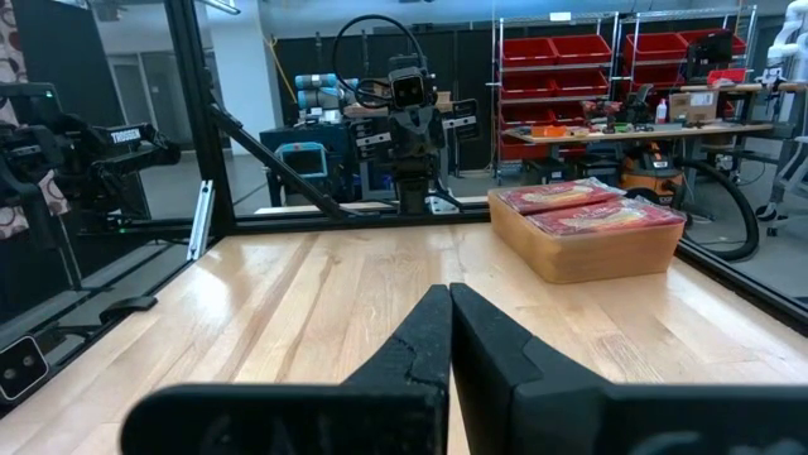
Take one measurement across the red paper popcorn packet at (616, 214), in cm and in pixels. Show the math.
Actual size ≈ 18.2 cm
Endpoints: (533, 223), (670, 209)
Size in the image = √((670 - 533)² + (223 - 209)²) = 138 px
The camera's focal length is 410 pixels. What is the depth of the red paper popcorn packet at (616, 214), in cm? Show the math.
Depth = focal length · actual size / size in the image = 410 · 18.2 / 138 = 54.1 cm
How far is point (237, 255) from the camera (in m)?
0.65
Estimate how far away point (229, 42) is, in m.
4.83
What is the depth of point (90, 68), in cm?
273.8
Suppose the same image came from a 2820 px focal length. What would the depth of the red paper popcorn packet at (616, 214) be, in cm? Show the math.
Depth = focal length · actual size / size in the image = 2820 · 18.2 / 138 = 371.9 cm
